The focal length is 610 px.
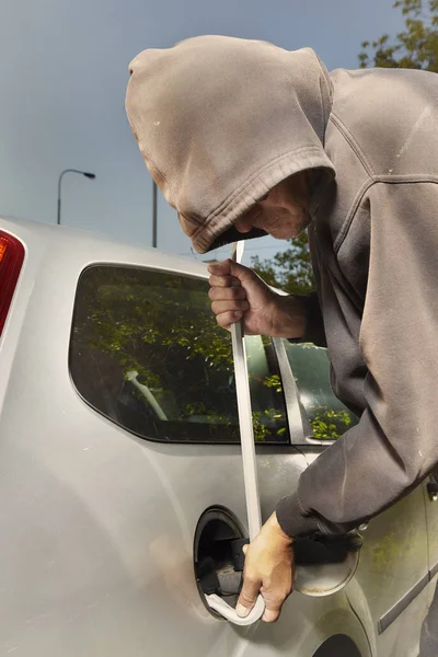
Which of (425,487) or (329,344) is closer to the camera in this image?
(329,344)

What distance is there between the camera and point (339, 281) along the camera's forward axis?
1.14m

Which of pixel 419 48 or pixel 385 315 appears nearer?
pixel 385 315

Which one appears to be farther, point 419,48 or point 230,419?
point 419,48

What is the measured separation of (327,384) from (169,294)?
749 millimetres

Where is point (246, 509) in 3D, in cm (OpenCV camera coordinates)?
(7, 43, 144)

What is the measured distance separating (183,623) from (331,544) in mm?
390

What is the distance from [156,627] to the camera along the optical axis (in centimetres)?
119

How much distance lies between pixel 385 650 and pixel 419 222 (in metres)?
1.57

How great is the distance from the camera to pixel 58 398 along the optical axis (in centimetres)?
116

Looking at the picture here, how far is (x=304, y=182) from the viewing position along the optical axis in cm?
110

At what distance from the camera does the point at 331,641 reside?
1.66 meters

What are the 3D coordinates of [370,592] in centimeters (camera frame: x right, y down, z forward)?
(45, 79, 180)

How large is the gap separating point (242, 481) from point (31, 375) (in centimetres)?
60

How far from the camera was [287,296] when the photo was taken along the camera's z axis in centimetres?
164

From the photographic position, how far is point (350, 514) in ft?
3.69

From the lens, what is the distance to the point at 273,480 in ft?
5.21

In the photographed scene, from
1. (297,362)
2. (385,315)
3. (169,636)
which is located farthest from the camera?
(297,362)

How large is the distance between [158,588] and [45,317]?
0.59 m

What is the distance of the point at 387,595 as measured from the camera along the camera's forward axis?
1895mm

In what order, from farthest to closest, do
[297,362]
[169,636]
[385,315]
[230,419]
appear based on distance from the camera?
[297,362]
[230,419]
[169,636]
[385,315]

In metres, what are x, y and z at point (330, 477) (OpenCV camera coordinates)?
(0.21, 0.29, 1.17)

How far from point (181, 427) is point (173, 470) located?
0.15m
